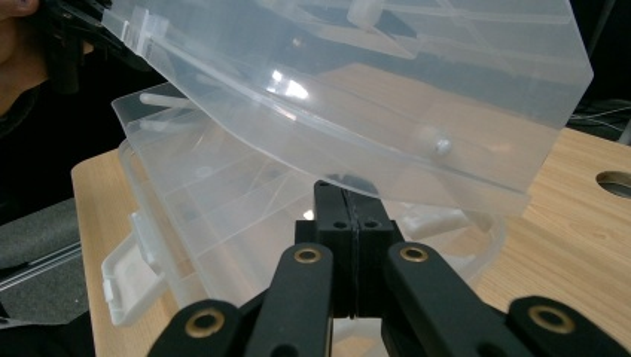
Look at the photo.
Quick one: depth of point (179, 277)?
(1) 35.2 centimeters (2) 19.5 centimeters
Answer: (2)
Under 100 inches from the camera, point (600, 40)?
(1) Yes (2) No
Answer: (1)
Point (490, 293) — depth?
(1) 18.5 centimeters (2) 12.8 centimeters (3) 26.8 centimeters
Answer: (3)
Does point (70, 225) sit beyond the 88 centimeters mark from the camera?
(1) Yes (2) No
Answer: (1)
